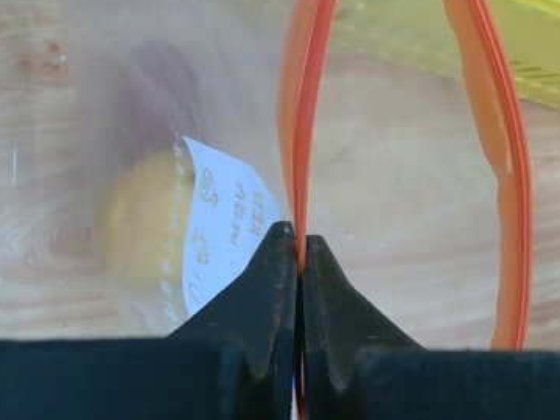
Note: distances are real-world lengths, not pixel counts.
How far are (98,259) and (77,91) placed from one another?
102 millimetres

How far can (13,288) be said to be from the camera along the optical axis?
1.178 ft

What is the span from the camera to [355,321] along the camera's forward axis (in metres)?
0.091

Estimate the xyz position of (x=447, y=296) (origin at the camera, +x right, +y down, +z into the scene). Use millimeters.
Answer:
(125, 64, 455)

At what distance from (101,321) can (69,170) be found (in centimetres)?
9.3

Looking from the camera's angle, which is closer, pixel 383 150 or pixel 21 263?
pixel 21 263

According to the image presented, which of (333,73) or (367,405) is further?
(333,73)

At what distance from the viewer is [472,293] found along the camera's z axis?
46.1 cm

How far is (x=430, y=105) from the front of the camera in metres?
0.441

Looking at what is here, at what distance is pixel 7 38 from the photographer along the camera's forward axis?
1.144 ft

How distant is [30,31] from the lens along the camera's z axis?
0.352 meters

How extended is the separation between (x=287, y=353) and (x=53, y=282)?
0.310m

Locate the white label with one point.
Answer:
[218, 224]

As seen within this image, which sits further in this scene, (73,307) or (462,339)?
(462,339)

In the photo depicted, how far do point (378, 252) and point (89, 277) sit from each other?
0.195m

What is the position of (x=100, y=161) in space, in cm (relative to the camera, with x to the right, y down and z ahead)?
(-10.7, -3.0, 36.5)

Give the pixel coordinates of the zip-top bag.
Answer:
[145,10]

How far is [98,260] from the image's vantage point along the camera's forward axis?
37.3 cm

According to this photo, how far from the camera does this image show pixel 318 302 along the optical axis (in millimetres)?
99
